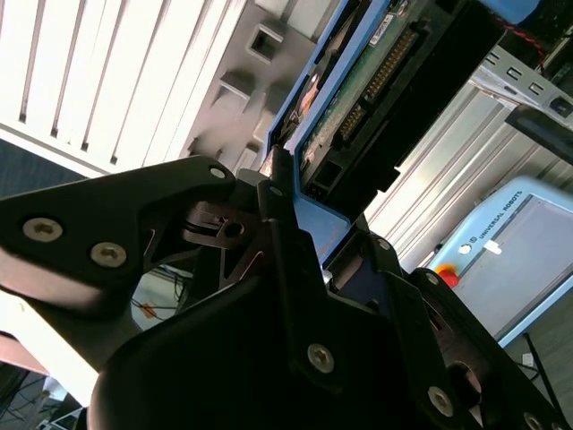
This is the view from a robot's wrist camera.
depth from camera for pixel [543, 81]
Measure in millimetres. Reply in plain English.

Pixel [543, 81] appears at a camera distance of 253 millimetres.

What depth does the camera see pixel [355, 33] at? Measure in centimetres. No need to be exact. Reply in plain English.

Pixel [355, 33] has a depth from the camera of 14 centimetres.

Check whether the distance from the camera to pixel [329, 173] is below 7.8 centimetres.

nope

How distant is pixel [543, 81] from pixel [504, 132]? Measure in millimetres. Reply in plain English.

The real-world distance between pixel [504, 132] and pixel [543, 81] is approximately 214 millimetres.

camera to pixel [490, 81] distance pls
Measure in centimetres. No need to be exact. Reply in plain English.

In this image, the depth of pixel [490, 81] is roughly 29 centimetres.

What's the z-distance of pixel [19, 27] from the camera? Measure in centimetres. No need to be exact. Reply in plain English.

The range from the camera to pixel [19, 27] is 39 centimetres.

